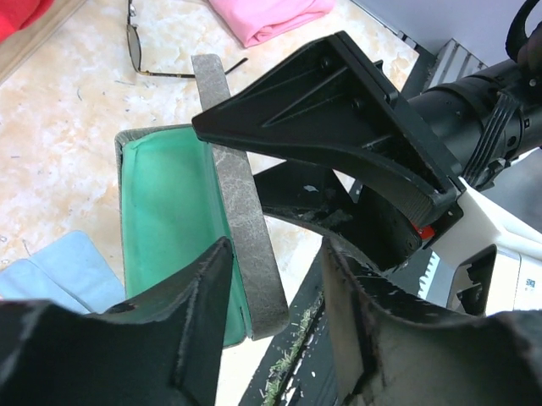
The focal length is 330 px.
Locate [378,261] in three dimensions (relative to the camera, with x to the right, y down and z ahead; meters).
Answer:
(0.063, 0.036, 0.202)

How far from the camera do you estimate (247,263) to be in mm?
141

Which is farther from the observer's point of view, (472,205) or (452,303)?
(452,303)

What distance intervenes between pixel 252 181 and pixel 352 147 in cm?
5.0

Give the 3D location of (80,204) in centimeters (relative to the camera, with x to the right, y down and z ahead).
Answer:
(-22.1, 0.1, 37.2)

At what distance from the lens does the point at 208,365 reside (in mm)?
101

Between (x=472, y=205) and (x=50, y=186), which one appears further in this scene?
(x=50, y=186)

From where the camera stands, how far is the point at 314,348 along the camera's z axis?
406 mm

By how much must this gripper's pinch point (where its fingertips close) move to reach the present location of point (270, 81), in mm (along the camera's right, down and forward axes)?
(-3, -79, 14)

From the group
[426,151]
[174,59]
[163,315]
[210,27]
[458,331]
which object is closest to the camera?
[458,331]

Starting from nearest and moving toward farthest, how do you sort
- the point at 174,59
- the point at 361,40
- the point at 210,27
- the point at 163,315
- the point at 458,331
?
1. the point at 458,331
2. the point at 163,315
3. the point at 174,59
4. the point at 210,27
5. the point at 361,40

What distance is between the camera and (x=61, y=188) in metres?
0.371

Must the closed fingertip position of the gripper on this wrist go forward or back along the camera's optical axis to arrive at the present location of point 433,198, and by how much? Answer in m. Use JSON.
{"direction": "back", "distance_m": 0.032}

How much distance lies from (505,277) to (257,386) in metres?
0.334

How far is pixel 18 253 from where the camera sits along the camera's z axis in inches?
13.53

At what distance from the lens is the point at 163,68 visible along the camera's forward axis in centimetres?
44.2

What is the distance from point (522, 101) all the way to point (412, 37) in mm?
567

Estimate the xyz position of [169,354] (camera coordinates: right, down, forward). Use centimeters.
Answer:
(-2.1, 3.1, 6.6)

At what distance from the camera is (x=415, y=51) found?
590 mm

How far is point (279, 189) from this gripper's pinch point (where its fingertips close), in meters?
0.081

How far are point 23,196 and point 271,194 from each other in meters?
0.304

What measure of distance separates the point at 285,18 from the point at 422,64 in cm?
27.2

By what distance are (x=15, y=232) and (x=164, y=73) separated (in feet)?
0.852

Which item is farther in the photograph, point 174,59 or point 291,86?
point 174,59

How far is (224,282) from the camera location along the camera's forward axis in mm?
130

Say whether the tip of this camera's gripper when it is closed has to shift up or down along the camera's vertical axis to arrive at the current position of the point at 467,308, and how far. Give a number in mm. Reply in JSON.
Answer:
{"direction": "down", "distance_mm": 28}

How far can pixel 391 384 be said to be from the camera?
6.4 centimetres
